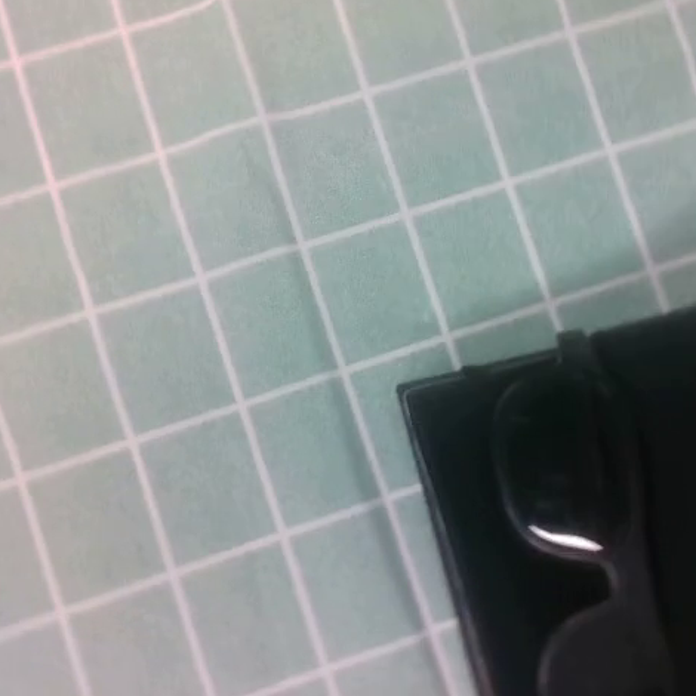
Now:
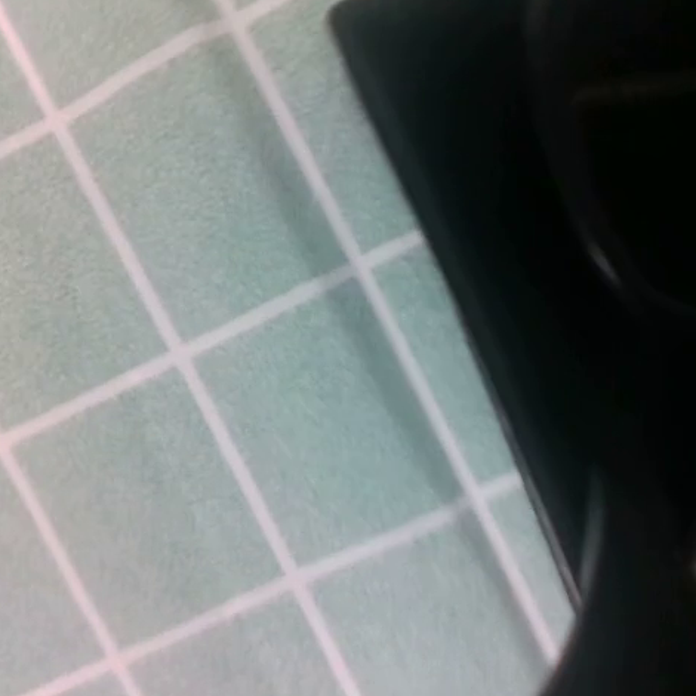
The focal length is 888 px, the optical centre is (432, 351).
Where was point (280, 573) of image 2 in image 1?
[316, 665]
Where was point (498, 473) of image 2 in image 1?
[446, 618]
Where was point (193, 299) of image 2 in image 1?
[295, 506]
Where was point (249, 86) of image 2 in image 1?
[343, 402]
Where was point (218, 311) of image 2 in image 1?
[307, 513]
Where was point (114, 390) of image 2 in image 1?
[243, 550]
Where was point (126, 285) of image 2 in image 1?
[261, 493]
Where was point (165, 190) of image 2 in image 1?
[291, 447]
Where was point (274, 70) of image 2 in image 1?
[357, 396]
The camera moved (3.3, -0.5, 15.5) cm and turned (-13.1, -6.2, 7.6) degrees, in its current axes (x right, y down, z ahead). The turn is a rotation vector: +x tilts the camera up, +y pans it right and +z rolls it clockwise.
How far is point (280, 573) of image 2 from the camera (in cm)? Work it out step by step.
Match in image 1: (316, 665)
Lens distortion: small
With the camera's turn undone = (316, 665) rotated by (13.1, 6.2, -7.6) degrees = (443, 455)
Disparity in x = 443 - 280 = 163 px
Pixels from centre = 443 - 432 = 11 px
Depth = (focal length * move right - pixels from centre * move ahead) / disparity = (888 * 3.3 - 11 * 15.5) / 163 = (2930.4 - 170.5) / 163 = 2759.9 / 163 = 16.9 cm
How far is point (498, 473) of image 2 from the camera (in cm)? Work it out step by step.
Match in image 1: (446, 618)
Lens distortion: small
With the camera's turn undone = (446, 618) rotated by (13.1, 6.2, -7.6) degrees = (561, 399)
Disparity in y = 399 - 473 = -74 px
Pixels from centre = 399 - 351 = 48 px
Depth = (focal length * move down - pixels from centre * move ahead) / disparity = (888 * (-0.5) - 48 * 15.5) / (-74) = (-444 - 744) / (-74) = -1188 / (-74) = 16.1 cm
